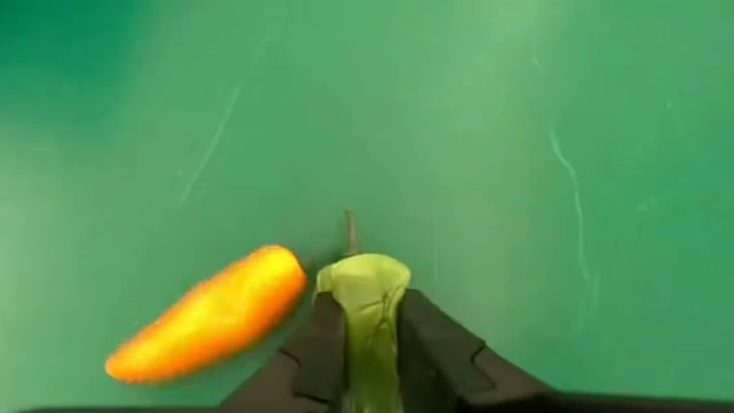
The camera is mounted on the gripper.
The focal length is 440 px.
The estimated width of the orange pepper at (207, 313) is 2 centimeters.
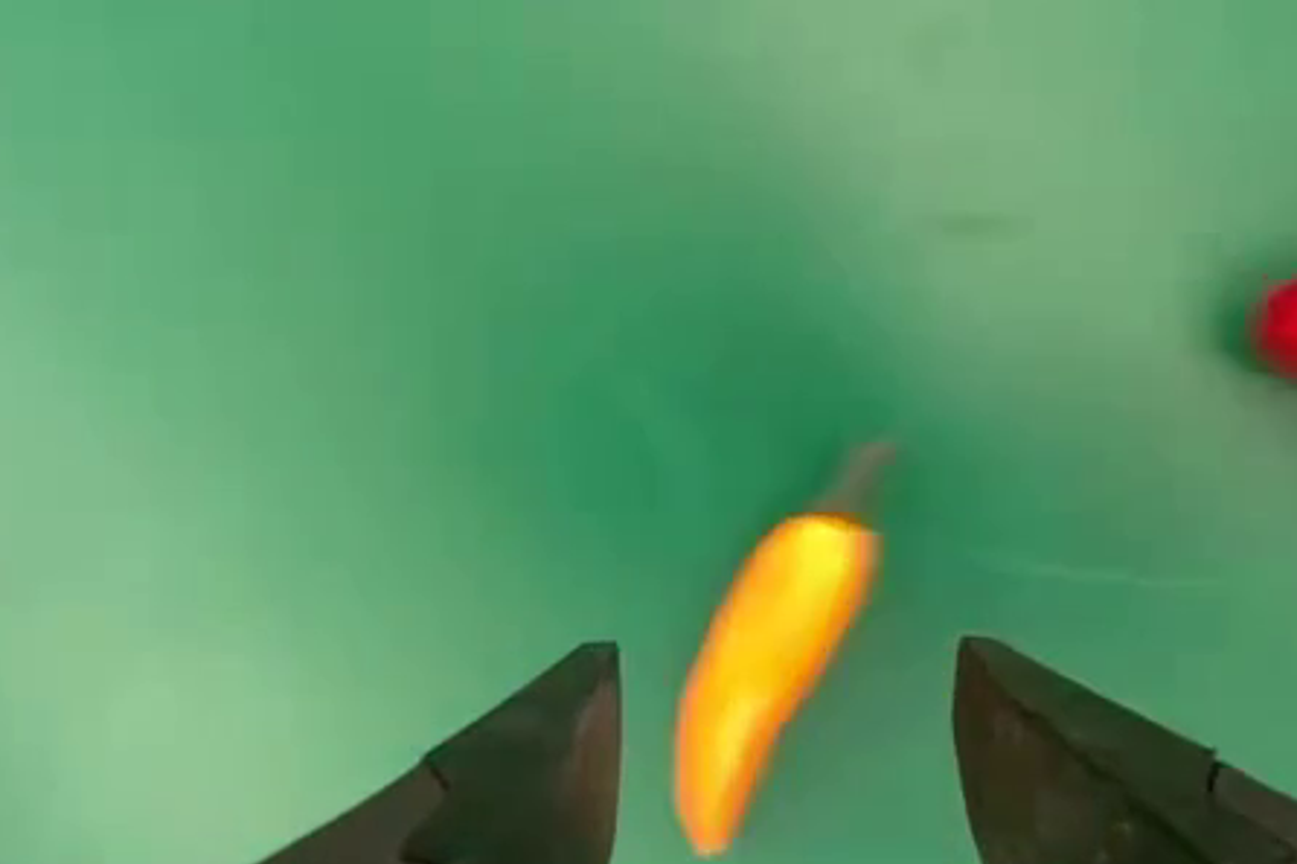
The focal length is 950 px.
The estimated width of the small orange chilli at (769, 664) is 2 centimeters.
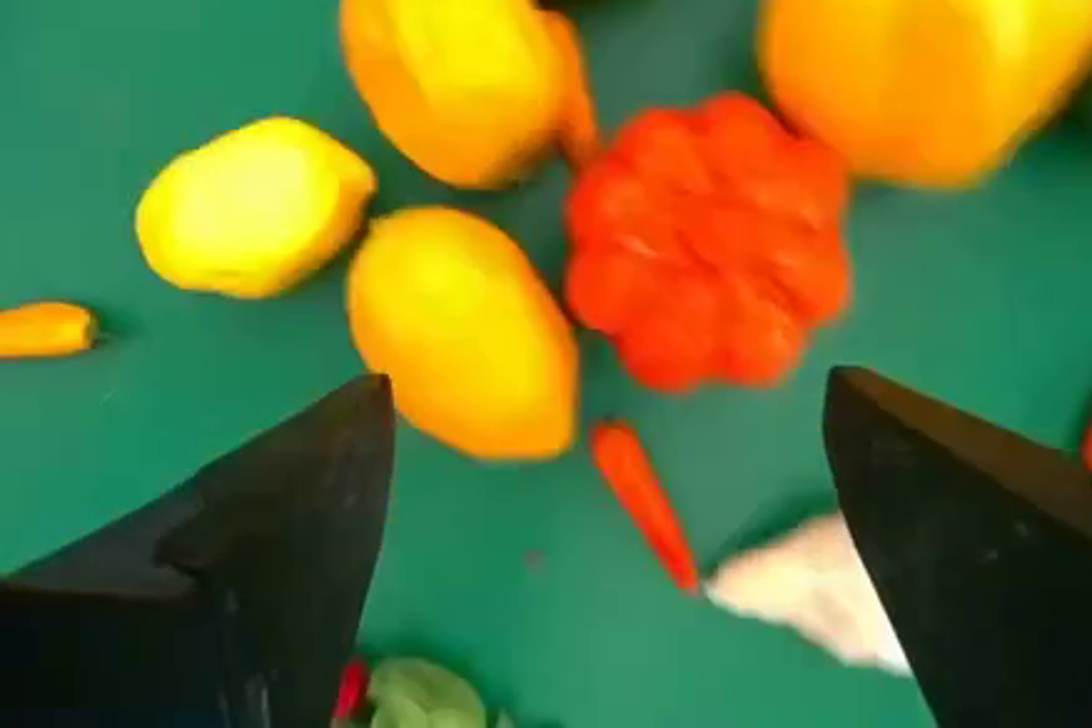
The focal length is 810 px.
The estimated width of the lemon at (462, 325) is 6 centimeters.
